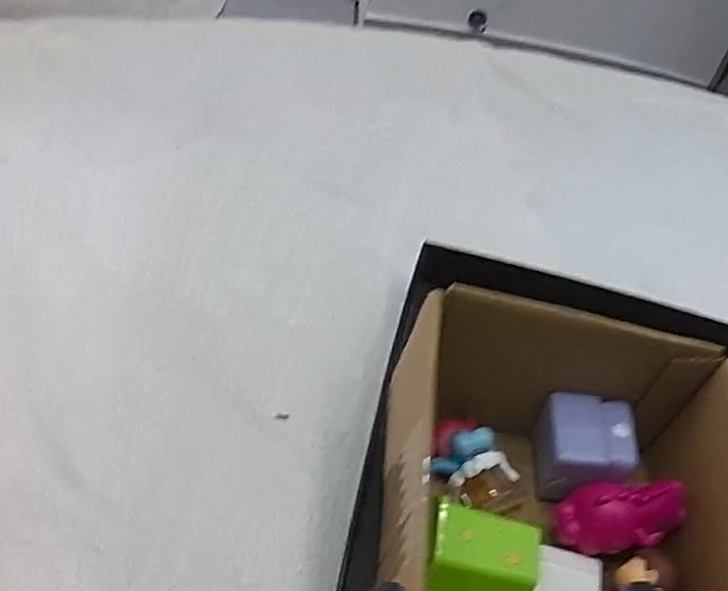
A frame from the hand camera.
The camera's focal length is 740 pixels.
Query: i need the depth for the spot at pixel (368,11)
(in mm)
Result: 1773
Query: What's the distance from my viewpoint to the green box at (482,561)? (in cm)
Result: 30
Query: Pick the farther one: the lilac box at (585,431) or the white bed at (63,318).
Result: white bed
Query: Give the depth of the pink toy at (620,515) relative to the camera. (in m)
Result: 0.33
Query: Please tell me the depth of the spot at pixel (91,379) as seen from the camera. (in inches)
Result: 16
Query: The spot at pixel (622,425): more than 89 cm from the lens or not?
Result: no
